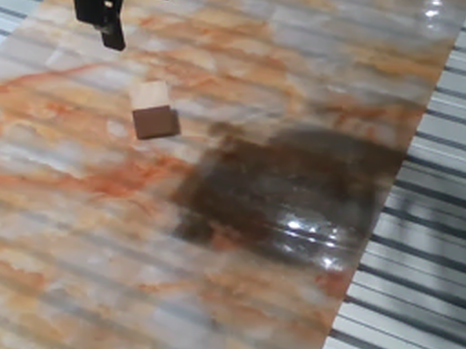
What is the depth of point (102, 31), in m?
0.783
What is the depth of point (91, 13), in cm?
75.1
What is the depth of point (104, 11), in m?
0.749
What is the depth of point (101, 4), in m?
0.740
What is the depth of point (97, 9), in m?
0.740
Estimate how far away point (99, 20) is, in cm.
74.7
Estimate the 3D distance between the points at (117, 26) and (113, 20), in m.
0.006
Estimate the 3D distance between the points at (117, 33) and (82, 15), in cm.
4.2
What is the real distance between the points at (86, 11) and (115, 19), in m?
0.029
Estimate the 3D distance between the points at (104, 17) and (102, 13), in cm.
0.5
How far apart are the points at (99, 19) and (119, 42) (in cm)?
5.1
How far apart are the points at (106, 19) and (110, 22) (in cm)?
1.7
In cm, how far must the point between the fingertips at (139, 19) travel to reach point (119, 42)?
5.1
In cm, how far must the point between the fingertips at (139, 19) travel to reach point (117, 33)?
5.4
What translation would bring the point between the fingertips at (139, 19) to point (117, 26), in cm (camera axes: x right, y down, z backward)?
-1.3, 1.8, 5.3
